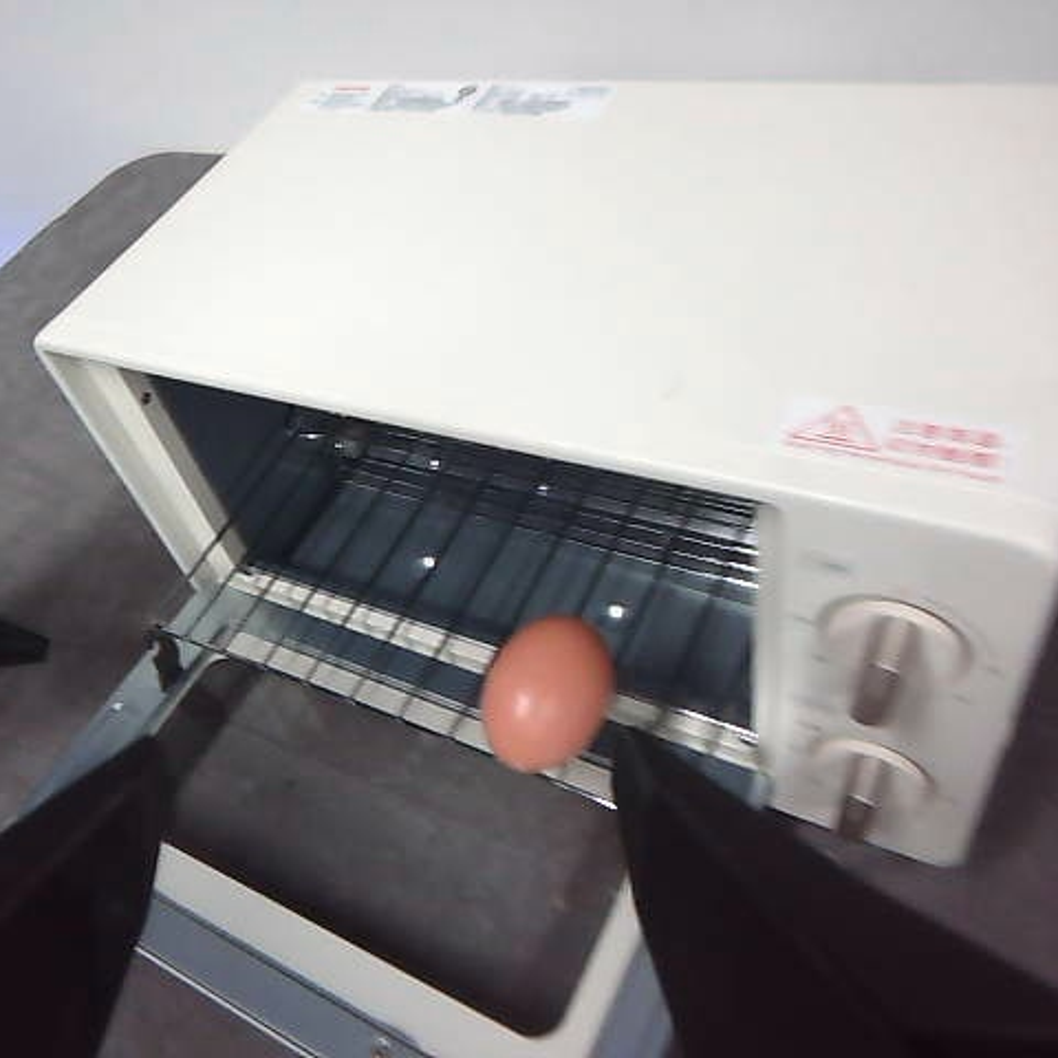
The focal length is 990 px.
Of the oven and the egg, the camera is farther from the egg.
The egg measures 0.049m across.
